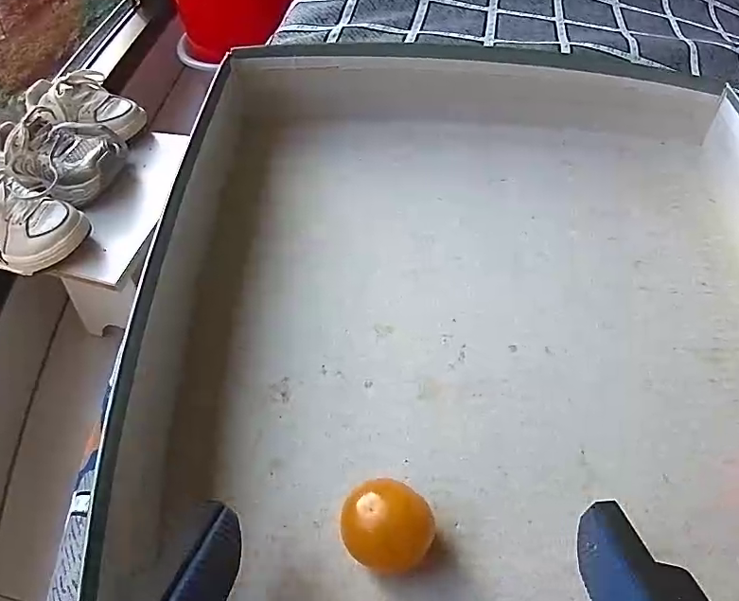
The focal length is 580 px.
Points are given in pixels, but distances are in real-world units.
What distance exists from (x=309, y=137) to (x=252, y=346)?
0.097 m

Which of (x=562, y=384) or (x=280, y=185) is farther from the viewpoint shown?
(x=280, y=185)

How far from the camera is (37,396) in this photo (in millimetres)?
784

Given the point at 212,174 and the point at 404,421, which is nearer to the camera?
the point at 404,421

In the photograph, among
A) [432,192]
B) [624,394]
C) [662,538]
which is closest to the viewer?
[662,538]

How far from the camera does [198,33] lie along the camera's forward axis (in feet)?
3.546

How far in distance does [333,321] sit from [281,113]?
103 millimetres

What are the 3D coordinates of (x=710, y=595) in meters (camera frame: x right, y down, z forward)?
(0.087, 0.074, 0.116)

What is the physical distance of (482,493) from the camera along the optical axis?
0.450 feet

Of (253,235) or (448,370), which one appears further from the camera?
(253,235)

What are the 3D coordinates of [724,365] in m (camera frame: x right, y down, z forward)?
(0.111, 0.018, 0.158)

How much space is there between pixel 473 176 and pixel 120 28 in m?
1.219

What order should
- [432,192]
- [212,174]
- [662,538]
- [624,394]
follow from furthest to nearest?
[432,192] → [212,174] → [624,394] → [662,538]

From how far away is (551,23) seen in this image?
0.976 ft

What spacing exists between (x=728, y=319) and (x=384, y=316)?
115 millimetres

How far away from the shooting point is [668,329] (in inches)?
6.54

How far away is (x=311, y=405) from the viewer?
15.3 cm

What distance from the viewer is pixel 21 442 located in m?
0.739

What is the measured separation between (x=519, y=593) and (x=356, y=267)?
0.107 m

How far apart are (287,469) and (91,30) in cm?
137.8

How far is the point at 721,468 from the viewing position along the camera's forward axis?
0.450 feet

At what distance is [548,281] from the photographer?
0.177 m

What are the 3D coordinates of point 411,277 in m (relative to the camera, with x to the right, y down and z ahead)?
(0.013, -0.007, 0.179)
